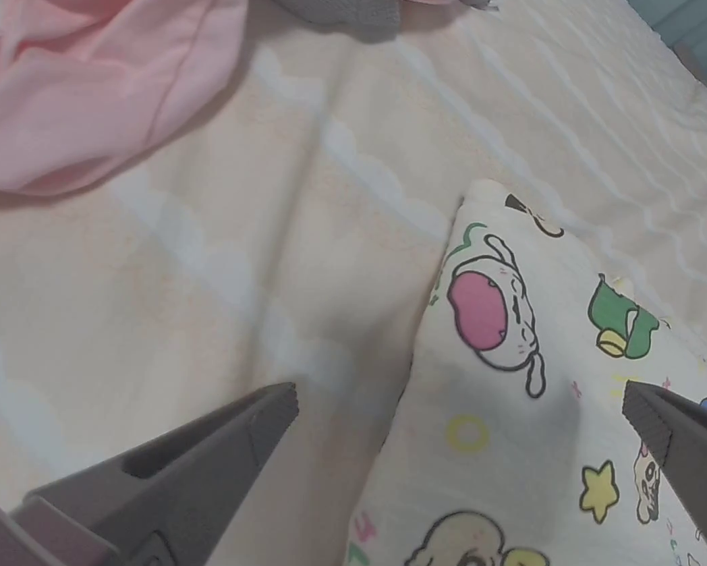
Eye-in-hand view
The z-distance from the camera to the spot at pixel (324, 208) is 5.4 in.
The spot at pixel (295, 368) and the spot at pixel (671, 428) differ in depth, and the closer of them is the spot at pixel (671, 428).
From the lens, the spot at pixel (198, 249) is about 4.8 in away.
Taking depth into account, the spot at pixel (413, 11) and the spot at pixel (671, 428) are 9.7 in apart.
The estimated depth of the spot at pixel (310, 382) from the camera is 4.8 in.
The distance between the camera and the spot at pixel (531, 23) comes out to 9.8 in.
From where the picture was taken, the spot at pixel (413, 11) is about 7.1 in away.
